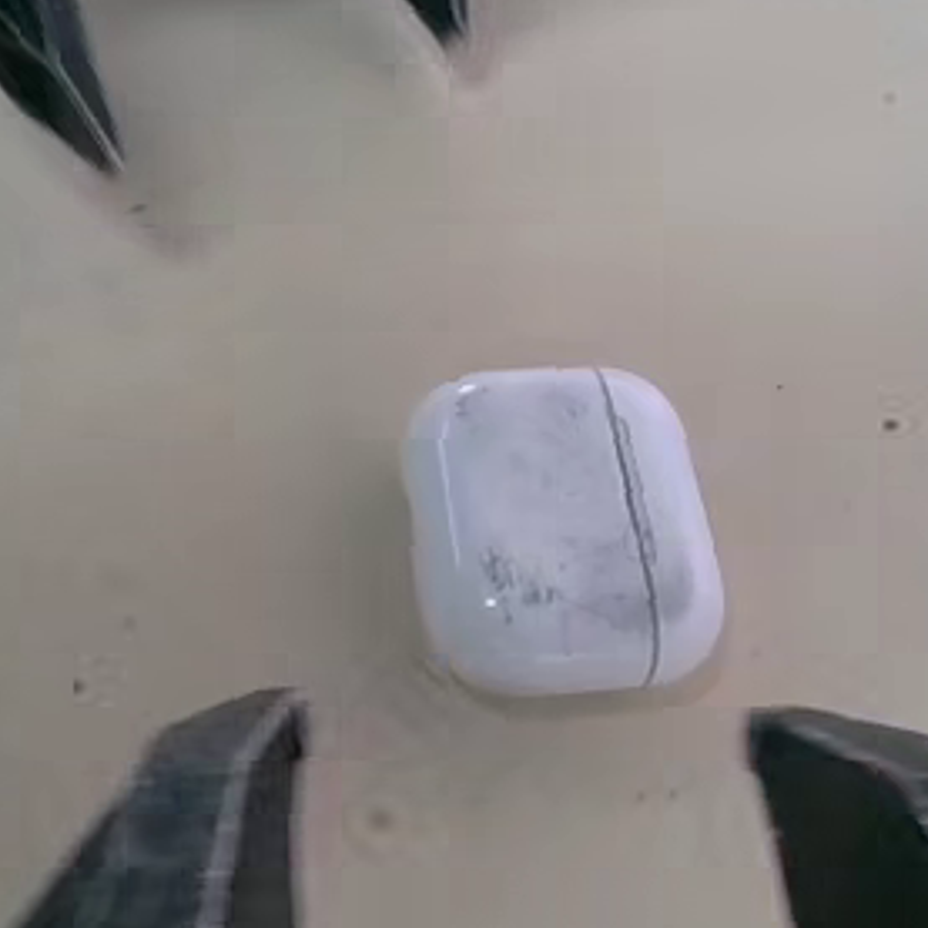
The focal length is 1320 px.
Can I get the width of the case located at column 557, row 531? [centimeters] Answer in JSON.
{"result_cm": 4.5}
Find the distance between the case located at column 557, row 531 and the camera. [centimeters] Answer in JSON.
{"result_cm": 19.4}
